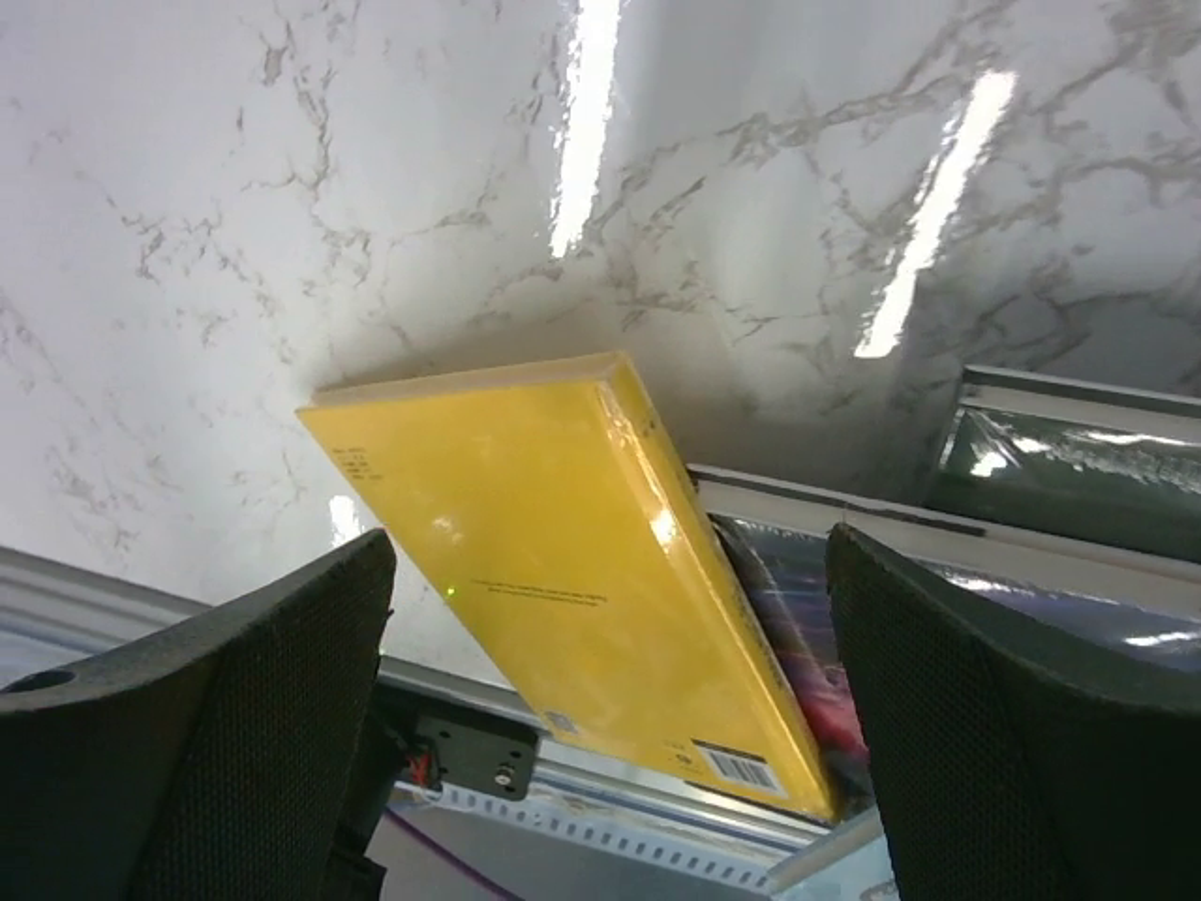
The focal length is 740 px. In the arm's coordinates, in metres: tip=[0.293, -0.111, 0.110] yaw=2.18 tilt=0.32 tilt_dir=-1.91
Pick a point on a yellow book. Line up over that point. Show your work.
Yellow book: at (532, 483)
Where the gripper would land: (640, 417)
Offset right in the picture ≈ -0.035 m
Offset up in the picture ≈ -0.036 m
Picture right, in the arm's axes = (cos(yaw), sin(yaw)) = (cos(2.18), sin(2.18)) = (-0.572, 0.820)
Picture up, in the arm's axes = (-sin(yaw), cos(yaw)) = (-0.820, -0.572)
Move = offset right * picture right + offset up * picture up = -0.035 * (-0.572, 0.820) + (-0.036) * (-0.820, -0.572) = (0.050, -0.008) m
New position = tip + move = (0.293, -0.111) + (0.050, -0.008) = (0.343, -0.119) m
Length of the move = sqrt(0.050^2 + (-0.008)^2) = 0.051 m
Lined up before moving (within 0.02 m)? 0.051 >= 0.02, so no
